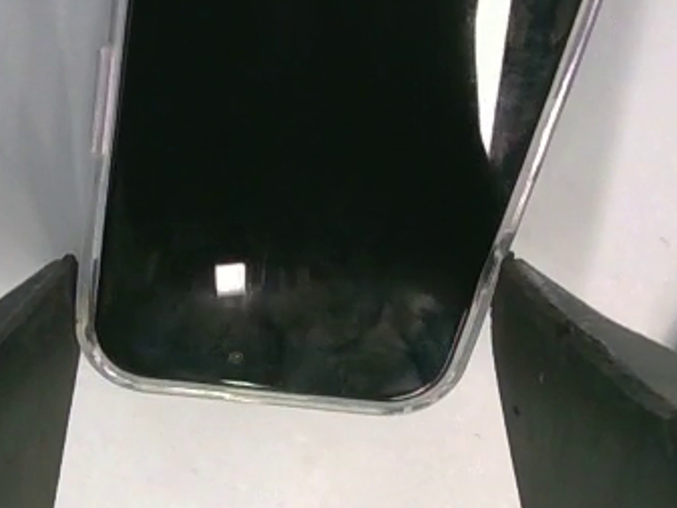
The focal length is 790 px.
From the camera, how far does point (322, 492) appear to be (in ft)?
0.65

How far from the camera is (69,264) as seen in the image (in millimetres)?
144

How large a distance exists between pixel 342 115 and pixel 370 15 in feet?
0.06

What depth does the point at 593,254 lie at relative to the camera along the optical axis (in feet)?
0.54

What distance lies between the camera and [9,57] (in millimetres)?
134

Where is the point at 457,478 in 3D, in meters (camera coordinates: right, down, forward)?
(0.029, 0.055, 0.199)

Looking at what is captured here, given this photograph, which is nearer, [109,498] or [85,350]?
[85,350]

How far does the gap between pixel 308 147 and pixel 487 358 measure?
75 millimetres

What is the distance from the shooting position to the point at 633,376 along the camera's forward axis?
0.09 metres

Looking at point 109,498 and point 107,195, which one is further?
point 109,498

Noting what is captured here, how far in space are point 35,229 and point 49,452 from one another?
49 mm

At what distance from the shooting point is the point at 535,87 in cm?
12.8

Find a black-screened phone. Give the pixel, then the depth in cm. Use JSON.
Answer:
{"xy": [332, 39], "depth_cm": 11.9}

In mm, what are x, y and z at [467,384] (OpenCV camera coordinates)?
(29, 29, 183)

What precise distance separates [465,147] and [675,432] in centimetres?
6.5

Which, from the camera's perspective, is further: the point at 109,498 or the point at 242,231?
the point at 109,498

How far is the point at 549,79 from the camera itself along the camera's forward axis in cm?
12.8

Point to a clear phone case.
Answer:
(111, 99)

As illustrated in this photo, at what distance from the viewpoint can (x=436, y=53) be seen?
122mm
